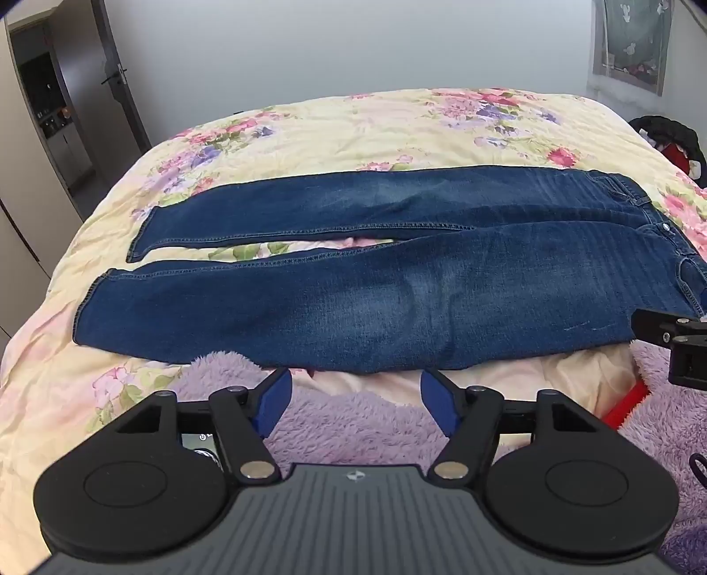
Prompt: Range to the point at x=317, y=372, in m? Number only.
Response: 0.335

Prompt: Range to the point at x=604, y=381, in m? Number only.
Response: 0.279

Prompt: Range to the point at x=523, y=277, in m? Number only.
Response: 0.364

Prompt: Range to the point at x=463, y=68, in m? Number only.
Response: 1.619

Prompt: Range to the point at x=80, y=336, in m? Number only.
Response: 0.373

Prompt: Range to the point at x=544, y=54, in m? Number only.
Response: 1.450

